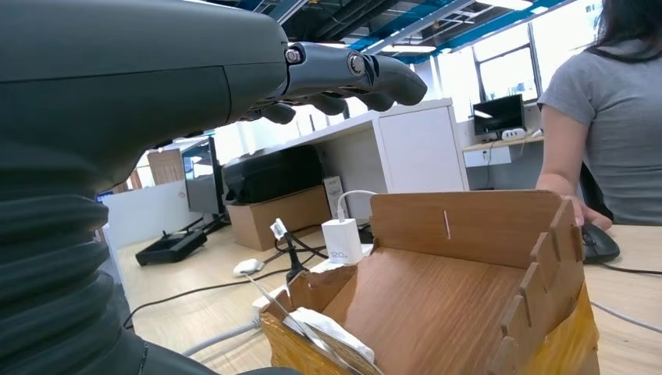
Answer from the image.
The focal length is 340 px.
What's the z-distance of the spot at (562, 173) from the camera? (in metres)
~0.822m.
